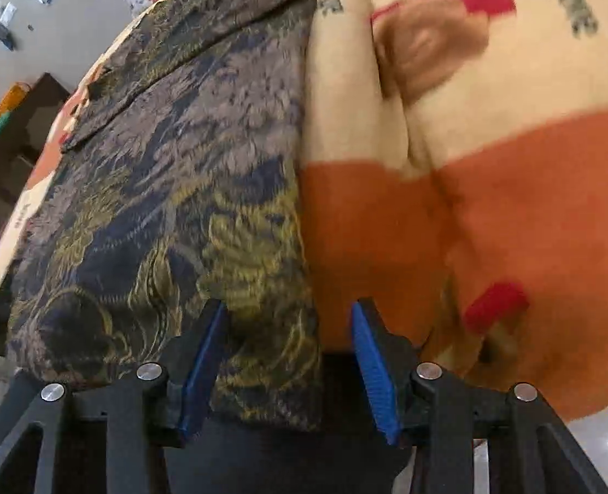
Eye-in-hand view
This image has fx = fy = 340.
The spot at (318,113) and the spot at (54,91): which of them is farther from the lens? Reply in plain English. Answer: I think the spot at (54,91).
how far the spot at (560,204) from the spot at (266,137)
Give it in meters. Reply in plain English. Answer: Roughly 0.139 m in a straight line.
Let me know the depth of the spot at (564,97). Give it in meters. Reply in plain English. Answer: It's about 0.115 m away.
